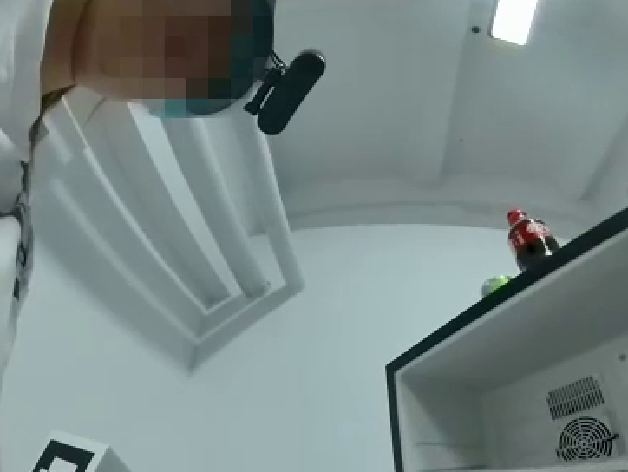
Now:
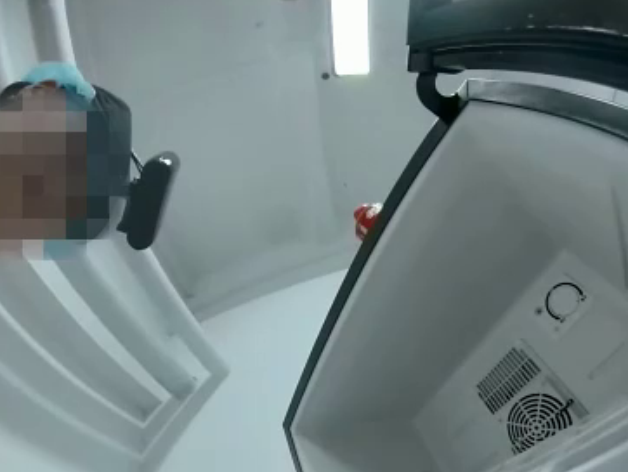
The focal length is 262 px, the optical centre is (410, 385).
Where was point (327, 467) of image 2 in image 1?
[416, 413]
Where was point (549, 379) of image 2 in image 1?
[608, 412]
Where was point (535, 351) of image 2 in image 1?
[606, 386]
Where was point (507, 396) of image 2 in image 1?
[570, 411]
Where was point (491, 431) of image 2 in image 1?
[546, 432]
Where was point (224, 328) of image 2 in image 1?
[308, 245]
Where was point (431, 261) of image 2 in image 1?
[569, 303]
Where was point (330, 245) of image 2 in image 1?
[428, 193]
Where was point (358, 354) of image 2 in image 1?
[485, 341]
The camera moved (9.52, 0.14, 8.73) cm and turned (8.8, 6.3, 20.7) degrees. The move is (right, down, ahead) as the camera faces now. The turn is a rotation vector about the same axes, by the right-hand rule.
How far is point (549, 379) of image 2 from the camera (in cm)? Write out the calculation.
In image 1: (608, 412)
Lens distortion: too large to triangulate
Depth ≈ 25.8 cm
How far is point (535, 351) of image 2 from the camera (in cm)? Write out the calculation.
In image 1: (606, 386)
Lens distortion: too large to triangulate
Depth ≈ 26.8 cm
